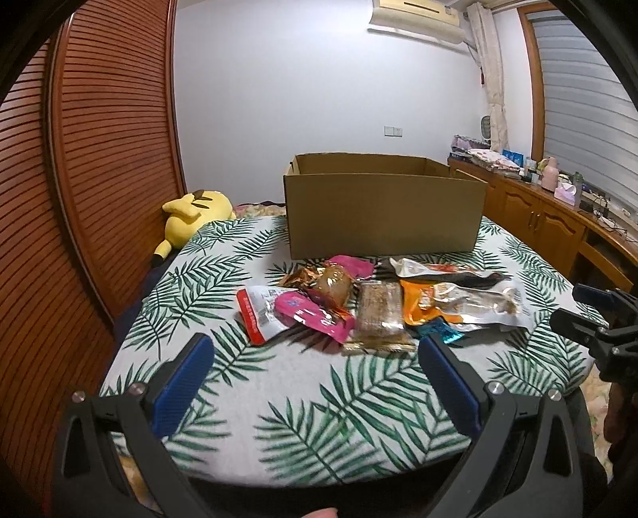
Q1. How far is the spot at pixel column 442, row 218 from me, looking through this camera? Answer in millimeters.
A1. 329 mm.

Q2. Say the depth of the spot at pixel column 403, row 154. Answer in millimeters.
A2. It's roughly 1983 mm from the lens.

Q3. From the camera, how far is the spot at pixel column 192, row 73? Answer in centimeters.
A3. Around 141.3 cm.

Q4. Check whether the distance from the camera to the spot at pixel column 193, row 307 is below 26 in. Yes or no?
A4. yes

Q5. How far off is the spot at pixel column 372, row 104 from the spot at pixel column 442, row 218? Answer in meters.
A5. About 1.927 m apart.

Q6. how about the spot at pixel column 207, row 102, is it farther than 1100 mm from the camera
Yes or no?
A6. yes

